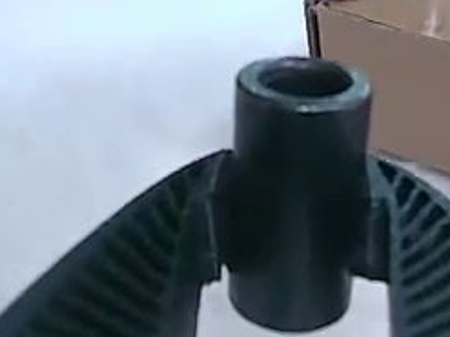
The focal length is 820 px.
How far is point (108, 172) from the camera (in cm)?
24.5
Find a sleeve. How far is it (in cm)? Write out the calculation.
Pixel: (299, 121)
Opposite edges: (285, 332), (308, 58)
Apparent size = √((308 - 285)² + (332 - 58)²) = 275 px
Real size ≈ 4.3 cm
Depth = focal length × real size / apparent size = 820 × 4.3 / 275 = 12.8 cm
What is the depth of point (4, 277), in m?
0.21
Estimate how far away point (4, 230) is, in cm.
22.6
